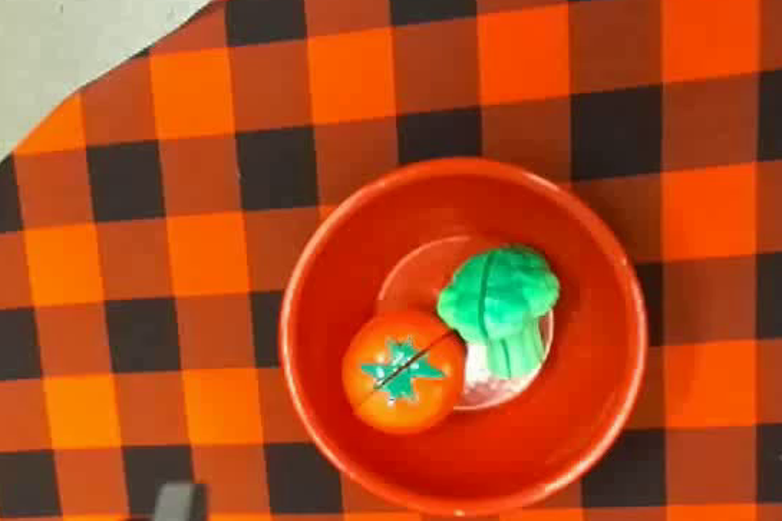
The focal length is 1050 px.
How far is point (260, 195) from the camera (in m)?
0.55
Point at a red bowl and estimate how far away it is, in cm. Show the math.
Position in the image: (465, 197)
Edges: (279, 338), (647, 338)
Size in the image = 647 - 279 = 368 px
Real size ≈ 17.3 cm
Depth = focal length · real size / size in the image = 1050 · 17.3 / 368 = 49.4 cm
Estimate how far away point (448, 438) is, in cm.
54.0
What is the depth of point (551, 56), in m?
0.50
